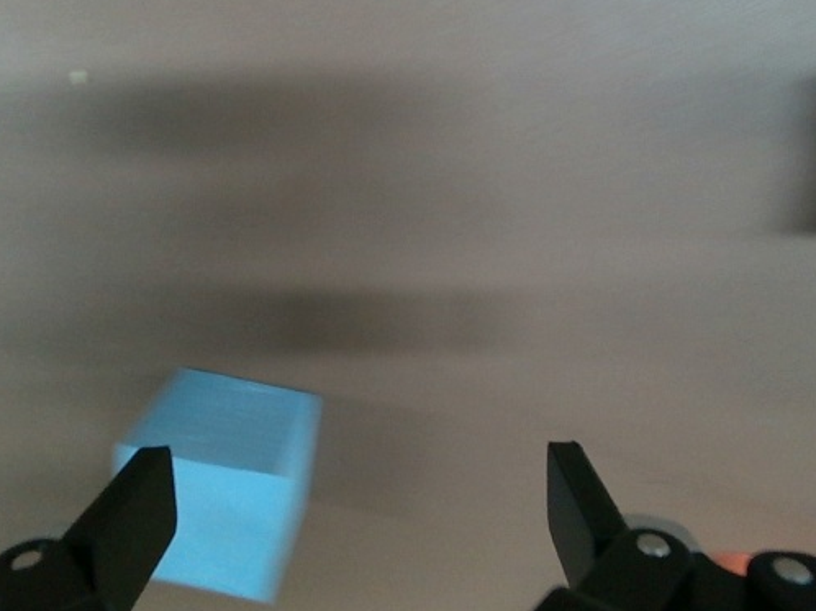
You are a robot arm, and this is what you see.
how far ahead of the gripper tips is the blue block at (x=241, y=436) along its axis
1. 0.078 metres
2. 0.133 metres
1. 0.078 metres

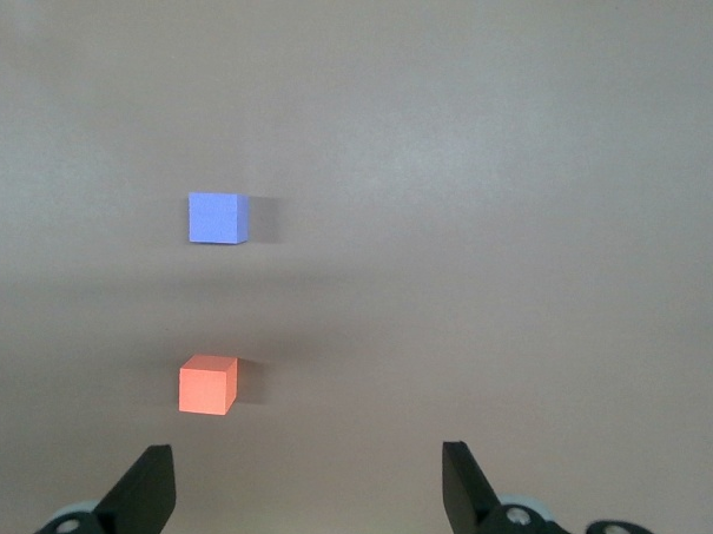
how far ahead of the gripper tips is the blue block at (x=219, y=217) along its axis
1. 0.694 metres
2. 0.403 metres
2. 0.403 metres

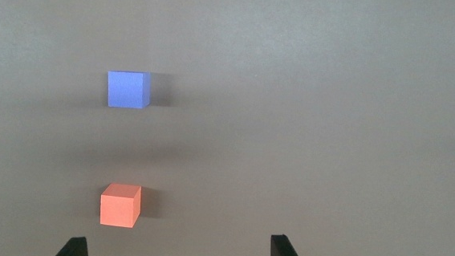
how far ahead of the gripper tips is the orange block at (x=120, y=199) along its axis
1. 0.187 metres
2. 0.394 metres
2. 0.394 metres

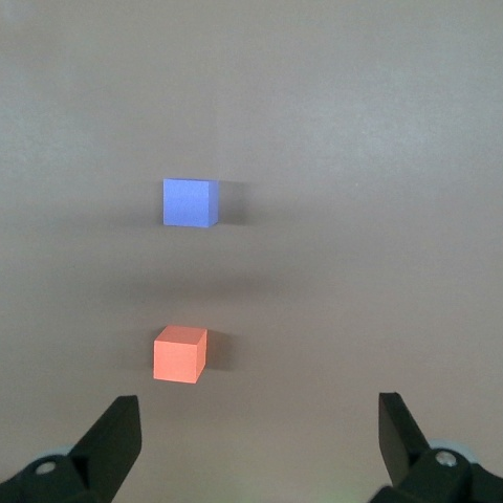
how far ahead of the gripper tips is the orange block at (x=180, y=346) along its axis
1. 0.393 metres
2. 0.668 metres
1. 0.393 metres

